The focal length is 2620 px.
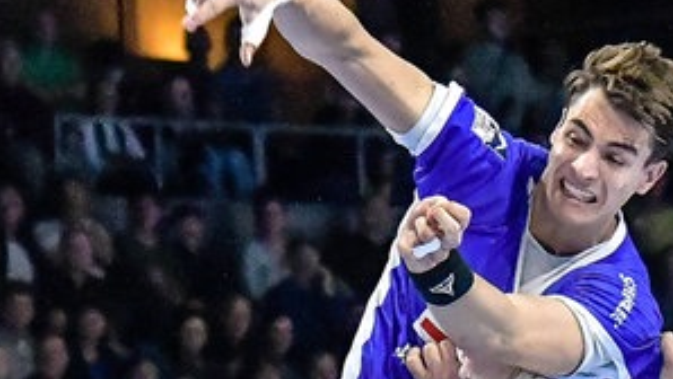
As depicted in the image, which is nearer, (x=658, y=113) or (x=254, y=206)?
(x=658, y=113)

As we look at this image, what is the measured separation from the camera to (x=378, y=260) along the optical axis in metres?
14.7

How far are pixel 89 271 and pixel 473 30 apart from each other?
603cm

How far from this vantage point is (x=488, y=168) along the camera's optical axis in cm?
609

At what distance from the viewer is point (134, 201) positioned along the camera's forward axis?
14191 mm

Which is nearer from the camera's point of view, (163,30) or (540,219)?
(540,219)

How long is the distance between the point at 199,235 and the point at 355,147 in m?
1.82

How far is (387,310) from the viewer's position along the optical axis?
625 cm

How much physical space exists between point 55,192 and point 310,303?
1504mm

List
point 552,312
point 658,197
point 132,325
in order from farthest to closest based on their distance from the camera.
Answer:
point 658,197 > point 132,325 > point 552,312

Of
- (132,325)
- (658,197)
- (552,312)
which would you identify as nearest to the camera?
(552,312)

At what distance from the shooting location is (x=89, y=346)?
13.0 meters

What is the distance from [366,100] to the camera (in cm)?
603

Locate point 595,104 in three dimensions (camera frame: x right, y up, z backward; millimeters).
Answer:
(594, 194, -6026)

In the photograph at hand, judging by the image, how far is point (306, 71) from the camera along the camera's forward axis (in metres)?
17.3

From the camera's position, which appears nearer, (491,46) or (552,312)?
(552,312)

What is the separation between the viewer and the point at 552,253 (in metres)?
6.12

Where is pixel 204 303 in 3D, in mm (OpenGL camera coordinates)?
(-703, -607, -13961)

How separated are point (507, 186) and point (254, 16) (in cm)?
93

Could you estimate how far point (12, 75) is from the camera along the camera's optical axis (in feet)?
47.1

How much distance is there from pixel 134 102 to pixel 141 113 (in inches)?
4.6

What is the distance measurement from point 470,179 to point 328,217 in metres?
9.29

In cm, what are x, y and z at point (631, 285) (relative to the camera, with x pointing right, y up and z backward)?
(68, -22, -605)
